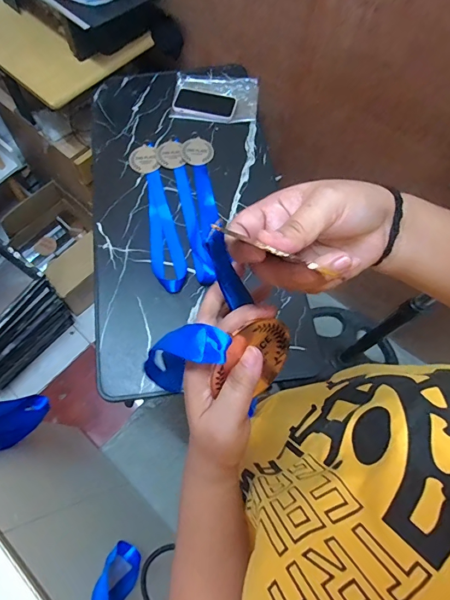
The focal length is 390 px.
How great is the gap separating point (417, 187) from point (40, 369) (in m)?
1.371

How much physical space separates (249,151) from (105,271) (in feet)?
1.409

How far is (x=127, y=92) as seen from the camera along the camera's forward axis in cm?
94.7

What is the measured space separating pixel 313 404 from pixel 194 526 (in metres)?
0.165

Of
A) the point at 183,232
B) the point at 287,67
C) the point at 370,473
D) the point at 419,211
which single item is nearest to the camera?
the point at 370,473

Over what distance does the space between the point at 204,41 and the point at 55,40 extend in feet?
1.339

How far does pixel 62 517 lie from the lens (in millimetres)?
772

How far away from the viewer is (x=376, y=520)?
0.807 feet

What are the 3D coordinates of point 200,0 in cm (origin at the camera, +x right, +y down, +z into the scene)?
(-6.5, -78.1, 96.7)

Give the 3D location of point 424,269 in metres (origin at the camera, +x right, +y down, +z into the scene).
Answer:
(0.151, -0.025, 0.316)

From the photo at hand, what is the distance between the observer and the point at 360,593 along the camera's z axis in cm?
21.8

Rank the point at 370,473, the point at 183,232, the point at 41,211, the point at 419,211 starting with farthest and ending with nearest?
the point at 41,211
the point at 183,232
the point at 419,211
the point at 370,473

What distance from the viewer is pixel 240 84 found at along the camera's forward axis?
3.133 feet

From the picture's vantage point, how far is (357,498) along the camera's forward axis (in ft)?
0.878

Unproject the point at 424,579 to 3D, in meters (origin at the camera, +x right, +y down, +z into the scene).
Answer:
(0.098, 0.138, 0.215)

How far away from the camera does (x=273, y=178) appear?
870 millimetres

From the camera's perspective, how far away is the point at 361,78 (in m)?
0.872

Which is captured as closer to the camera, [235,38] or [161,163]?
[161,163]

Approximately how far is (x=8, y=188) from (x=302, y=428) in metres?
1.361

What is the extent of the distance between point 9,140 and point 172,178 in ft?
3.260

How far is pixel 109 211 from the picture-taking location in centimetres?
81.7

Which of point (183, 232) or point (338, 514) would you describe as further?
point (183, 232)

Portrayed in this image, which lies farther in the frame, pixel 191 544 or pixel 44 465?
pixel 44 465
